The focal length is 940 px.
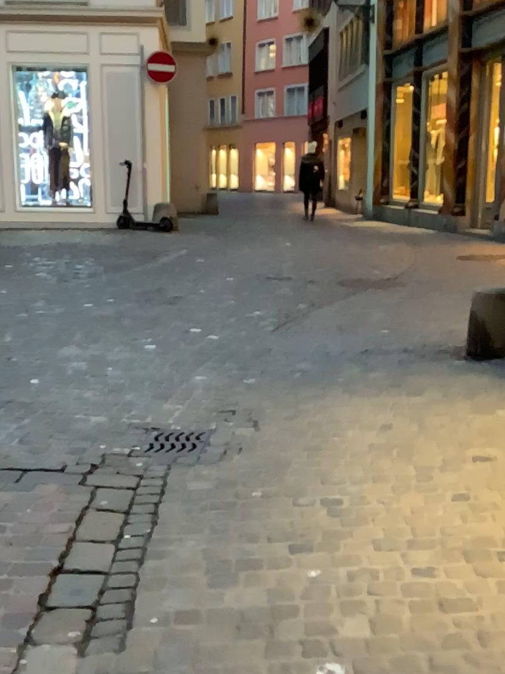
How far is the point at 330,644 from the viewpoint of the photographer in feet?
8.03

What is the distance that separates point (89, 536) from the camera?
320cm

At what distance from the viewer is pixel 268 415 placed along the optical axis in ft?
15.0

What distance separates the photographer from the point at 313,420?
14.7 ft

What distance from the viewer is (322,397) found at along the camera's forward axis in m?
4.84

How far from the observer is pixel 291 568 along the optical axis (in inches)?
115

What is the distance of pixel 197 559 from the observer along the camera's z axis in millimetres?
3023

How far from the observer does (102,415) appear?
459cm
